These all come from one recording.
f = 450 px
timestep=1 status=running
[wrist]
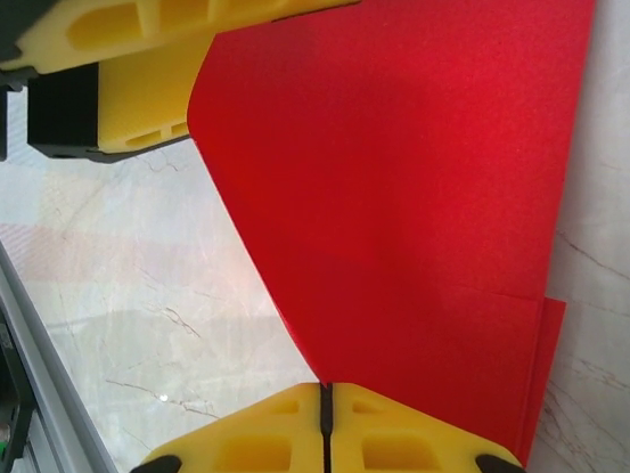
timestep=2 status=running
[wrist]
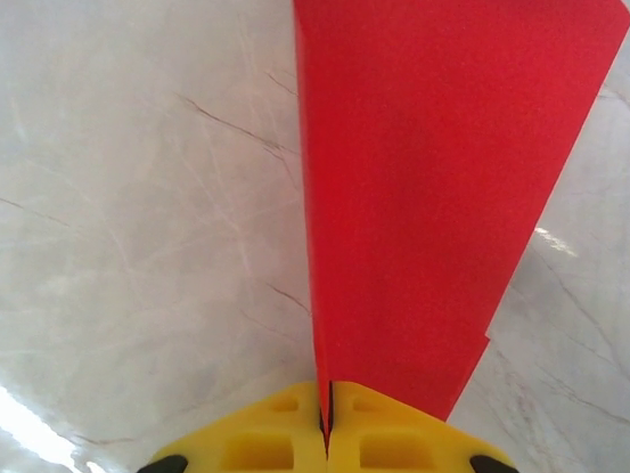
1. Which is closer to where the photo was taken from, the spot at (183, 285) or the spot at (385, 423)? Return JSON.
{"estimate": "spot at (385, 423)"}
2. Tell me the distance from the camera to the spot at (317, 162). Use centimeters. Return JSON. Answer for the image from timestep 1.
{"estimate_cm": 12.7}
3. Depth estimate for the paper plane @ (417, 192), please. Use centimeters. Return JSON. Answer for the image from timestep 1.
{"estimate_cm": 11.1}
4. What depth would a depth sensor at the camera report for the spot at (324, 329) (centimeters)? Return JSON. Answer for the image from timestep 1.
{"estimate_cm": 13.0}
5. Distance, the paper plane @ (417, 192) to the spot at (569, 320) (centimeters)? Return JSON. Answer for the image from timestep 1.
{"estimate_cm": 4.4}
